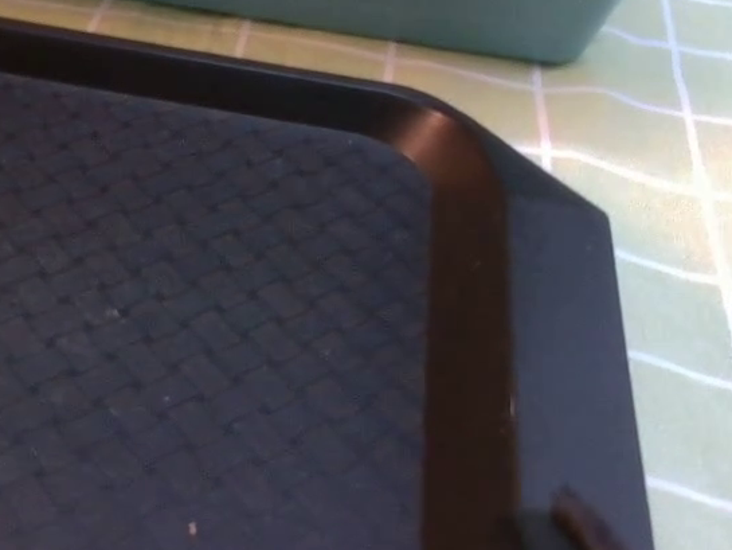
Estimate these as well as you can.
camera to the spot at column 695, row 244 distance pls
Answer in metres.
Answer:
The photo places the spot at column 695, row 244 at a depth of 0.343 m.
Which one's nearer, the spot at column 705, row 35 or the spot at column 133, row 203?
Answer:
Of the spot at column 705, row 35 and the spot at column 133, row 203, nearest the camera position is the spot at column 133, row 203.
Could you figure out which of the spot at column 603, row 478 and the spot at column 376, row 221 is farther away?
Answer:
Between the spot at column 603, row 478 and the spot at column 376, row 221, the more distant from the lens is the spot at column 376, row 221.
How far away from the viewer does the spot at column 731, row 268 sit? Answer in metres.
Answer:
The spot at column 731, row 268 lies at roughly 0.337 m from the camera.
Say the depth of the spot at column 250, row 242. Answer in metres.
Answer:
The depth of the spot at column 250, row 242 is 0.311 m.
